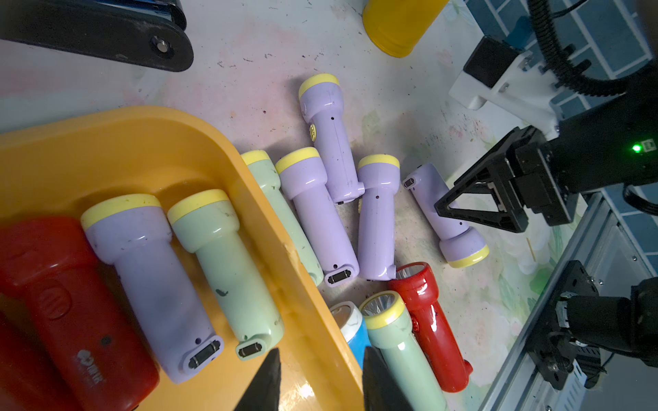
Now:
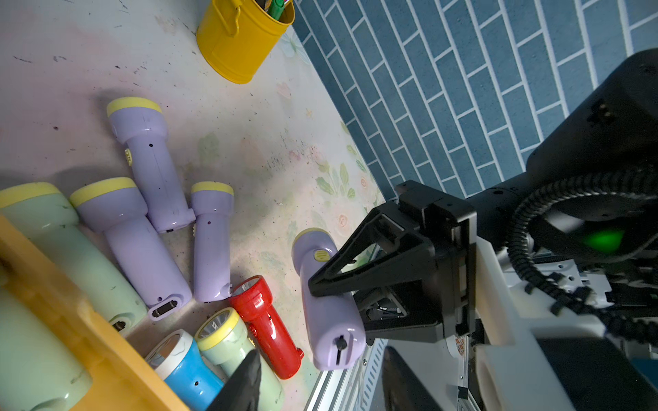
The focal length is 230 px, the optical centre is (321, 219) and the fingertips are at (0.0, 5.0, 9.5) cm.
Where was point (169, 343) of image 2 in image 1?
[341, 312]
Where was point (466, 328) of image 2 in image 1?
out of view
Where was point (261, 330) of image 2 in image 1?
[424, 325]
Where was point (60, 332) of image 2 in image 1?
[265, 279]
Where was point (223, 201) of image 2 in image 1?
[392, 175]
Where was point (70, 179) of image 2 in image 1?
[273, 153]
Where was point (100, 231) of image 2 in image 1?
[293, 196]
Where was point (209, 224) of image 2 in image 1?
[378, 198]
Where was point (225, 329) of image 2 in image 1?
[392, 313]
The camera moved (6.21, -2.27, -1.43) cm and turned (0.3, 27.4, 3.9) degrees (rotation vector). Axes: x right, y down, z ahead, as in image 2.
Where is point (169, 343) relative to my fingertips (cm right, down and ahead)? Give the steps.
In image 1: (341, 312)
Lens distortion: small
Corrected for the turn = (341, 312) rotated by (-0.3, -27.4, -3.9) degrees = (233, 322)
Parallax in x = 233 − 169 = 64 px
Pixels from centre = 233 − 321 = -88 px
Depth = (focal length × move right − pixels from centre × move ahead) / parallax = (230 × 6.21 − (-88) × (-1.43)) / 64 = (1428.3 − 125.84) / 64 = 1302.46 / 64 = 20.4 cm
Right of the camera ≈ -13.5 cm
Down from the camera ≈ 10.3 cm
From the fingertips = (right, down, depth) − fingertips = (-13.5, 10.3, 20.4) − (0.0, 5.0, 9.5) = (-13.5, 5.3, 10.9) cm
Between the fingers? no
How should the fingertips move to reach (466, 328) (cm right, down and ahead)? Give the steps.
In image 1: out of view, so can't triangulate
Estimated depth ≈ 15.8 cm
Right of the camera ≈ 10.0 cm
Down from the camera ≈ 7.0 cm
From the fingertips = (right, down, depth) − fingertips = (10.0, 7.0, 15.8) − (0.0, 5.0, 9.5) = (10.0, 2.0, 6.3) cm
Between the fingers? no
